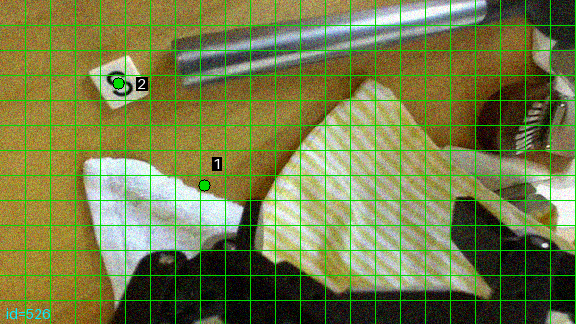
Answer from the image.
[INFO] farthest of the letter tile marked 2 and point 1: Point 1
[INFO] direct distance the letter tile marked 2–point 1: 2.7 in
